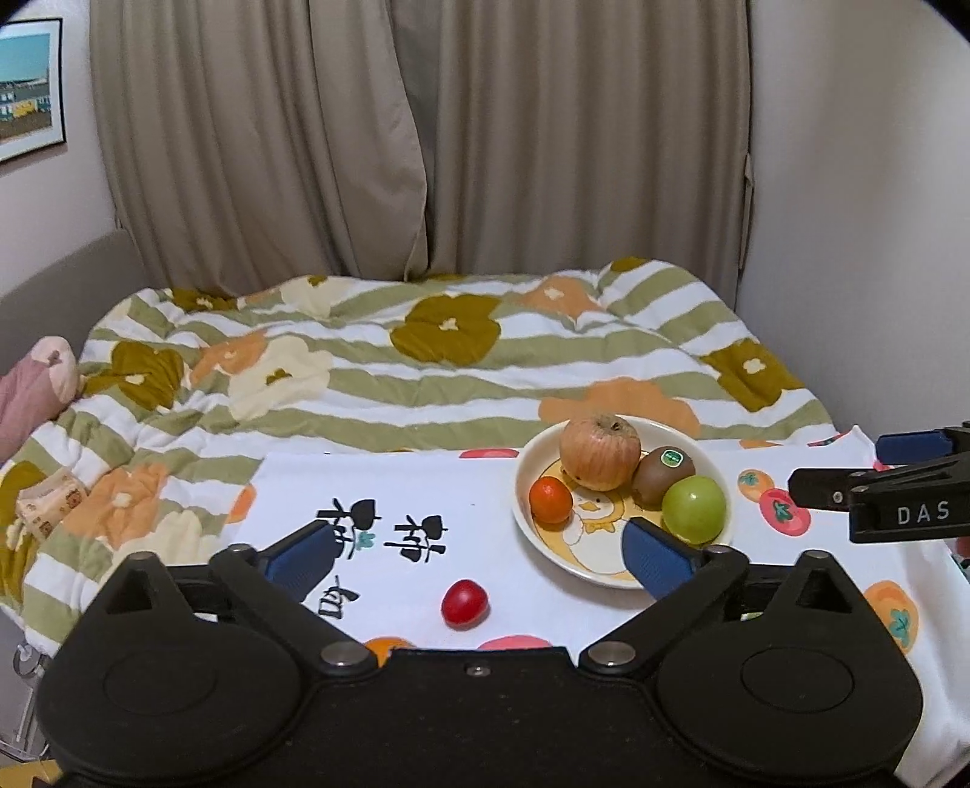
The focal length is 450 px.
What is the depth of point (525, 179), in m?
1.21
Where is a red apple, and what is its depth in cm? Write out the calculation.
Position in the image: (599, 452)
Endpoints: (559, 452), (641, 452)
Size in pixels = 641 - 559 = 82 px
Actual size ~ 7.1 cm
Depth = focal length * actual size / size in pixels = 450 * 7.1 / 82 = 39.0 cm
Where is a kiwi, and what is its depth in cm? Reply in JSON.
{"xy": [662, 476], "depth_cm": 36.2}
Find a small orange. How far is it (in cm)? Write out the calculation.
Position in the image: (550, 499)
Endpoints: (550, 476), (550, 523)
Size in pixels = 523 - 476 = 47 px
Actual size ~ 3.8 cm
Depth = focal length * actual size / size in pixels = 450 * 3.8 / 47 = 36.4 cm
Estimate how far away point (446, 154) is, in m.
1.09
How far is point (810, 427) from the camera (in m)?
0.64
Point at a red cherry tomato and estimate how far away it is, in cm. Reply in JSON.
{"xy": [465, 603], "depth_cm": 29.9}
